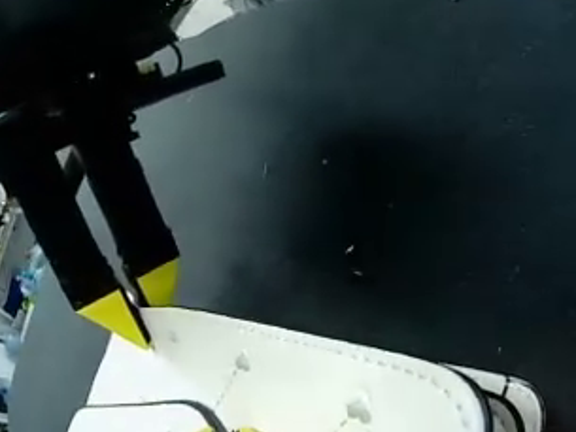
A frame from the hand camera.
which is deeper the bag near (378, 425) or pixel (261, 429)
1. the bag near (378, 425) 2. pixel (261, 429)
2
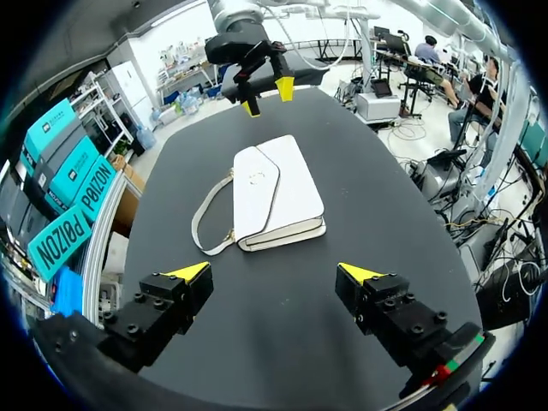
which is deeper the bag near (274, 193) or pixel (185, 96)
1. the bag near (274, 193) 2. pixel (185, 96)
2
